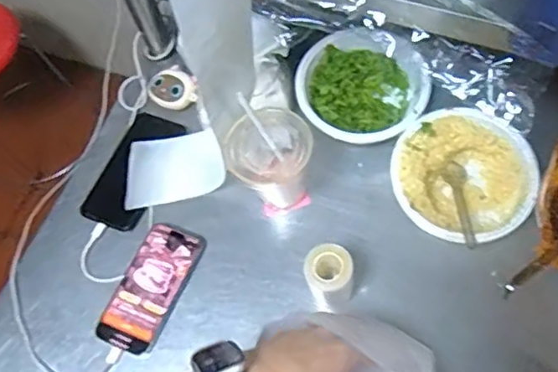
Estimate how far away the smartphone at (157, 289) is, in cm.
68.5
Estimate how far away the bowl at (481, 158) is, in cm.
72.3
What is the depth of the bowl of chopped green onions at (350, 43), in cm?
79.0
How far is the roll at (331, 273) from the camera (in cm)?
65.0
